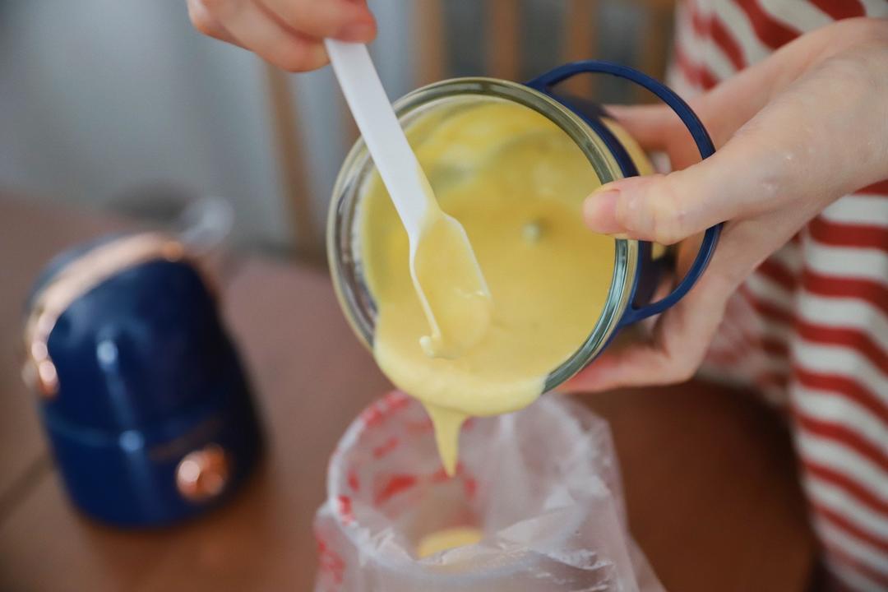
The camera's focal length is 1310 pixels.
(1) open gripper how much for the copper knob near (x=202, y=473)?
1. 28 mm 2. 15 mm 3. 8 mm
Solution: 1. 28 mm
